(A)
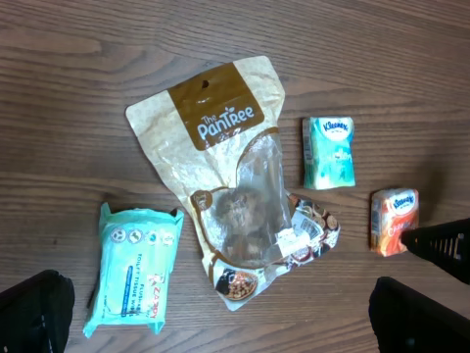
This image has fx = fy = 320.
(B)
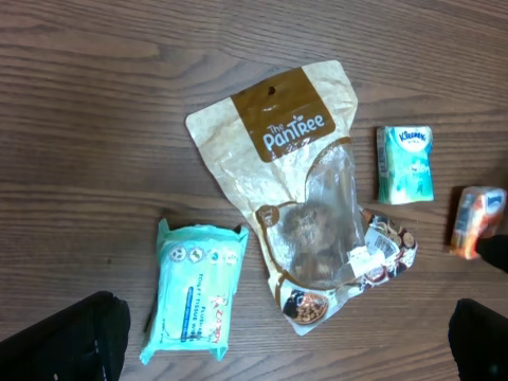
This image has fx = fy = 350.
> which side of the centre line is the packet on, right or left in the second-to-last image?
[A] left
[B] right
[A]
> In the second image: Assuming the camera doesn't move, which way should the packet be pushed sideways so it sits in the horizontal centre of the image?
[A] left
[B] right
[A]
